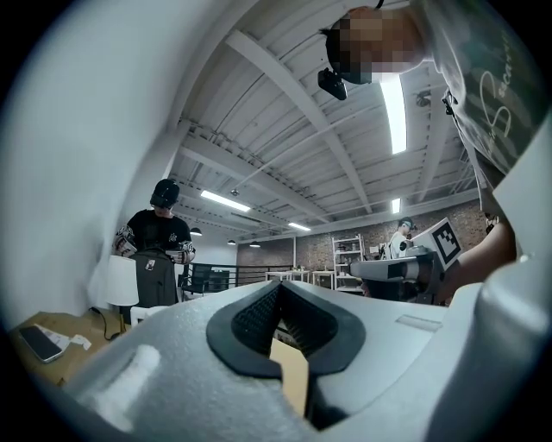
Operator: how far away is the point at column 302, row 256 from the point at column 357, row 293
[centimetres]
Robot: 252.7 centimetres
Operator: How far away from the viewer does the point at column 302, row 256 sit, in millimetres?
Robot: 5327 millimetres
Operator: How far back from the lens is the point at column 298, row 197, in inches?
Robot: 138.5 inches
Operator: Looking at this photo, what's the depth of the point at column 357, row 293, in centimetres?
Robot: 345.9 centimetres
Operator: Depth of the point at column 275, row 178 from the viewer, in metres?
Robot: 2.929 metres
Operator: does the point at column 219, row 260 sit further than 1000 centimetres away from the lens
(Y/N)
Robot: N
